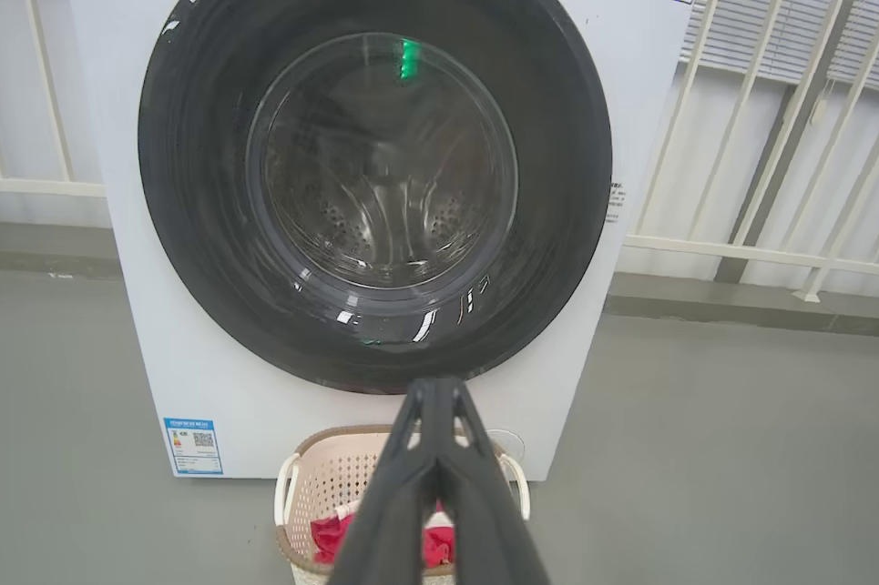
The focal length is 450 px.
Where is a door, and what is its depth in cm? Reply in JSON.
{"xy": [200, 181], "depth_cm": 42.3}
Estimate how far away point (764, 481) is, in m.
0.761
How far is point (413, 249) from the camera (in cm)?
53.6
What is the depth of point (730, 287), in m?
1.586
